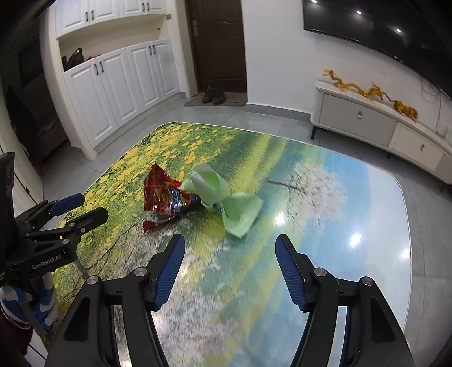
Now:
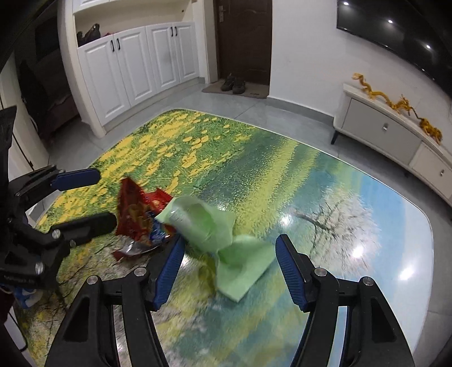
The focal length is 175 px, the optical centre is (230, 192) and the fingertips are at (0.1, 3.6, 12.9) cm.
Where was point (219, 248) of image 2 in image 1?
[223, 197]
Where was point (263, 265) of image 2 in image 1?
[254, 213]
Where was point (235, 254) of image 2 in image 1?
[233, 206]
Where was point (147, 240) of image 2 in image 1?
[168, 211]
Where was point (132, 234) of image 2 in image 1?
[156, 209]
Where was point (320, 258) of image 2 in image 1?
[296, 207]
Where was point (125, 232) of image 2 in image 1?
[151, 207]
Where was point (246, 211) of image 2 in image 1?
[237, 184]
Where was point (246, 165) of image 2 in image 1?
[233, 156]
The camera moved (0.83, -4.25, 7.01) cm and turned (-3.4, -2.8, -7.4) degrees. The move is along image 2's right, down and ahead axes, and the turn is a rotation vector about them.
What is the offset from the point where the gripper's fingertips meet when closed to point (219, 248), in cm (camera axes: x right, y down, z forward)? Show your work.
Match in image 1: (223, 197)
Lens distortion: small
Without the rotation = (223, 197) rotated by (3.4, 2.8, 7.4) degrees = (232, 186)
Disparity in y = 186 − 248 = -62 px
Pixels from centre = 186 − 192 = -6 px
Depth = (focal length × move down − pixels from centre × move ahead) ÷ disparity = (175 × (-4.25) − (-6) × 7.01) ÷ (-62) = (-743.75 − (-42.06)) ÷ (-62) = -701.69 ÷ (-62) = 11.3 cm
Right of the camera ≈ -0.7 cm
Down from the camera ≈ 3.8 cm
Offset = (right, down, depth) − fingertips = (-0.7, 3.8, 11.3) − (0.1, 3.6, 12.9) = (-0.8, 0.2, -1.6) cm
Between the fingers? yes
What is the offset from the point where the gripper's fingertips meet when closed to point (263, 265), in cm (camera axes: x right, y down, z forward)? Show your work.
Match in image 1: (254, 213)
Lens distortion: too large to triangulate
Depth by eye ≈ 13.2 cm
Right of the camera ≈ 2.7 cm
Down from the camera ≈ 6.0 cm
Offset = (right, down, depth) − fingertips = (2.7, 6.0, 13.2) − (0.1, 3.6, 12.9) = (2.6, 2.4, 0.3) cm
Between the fingers? no
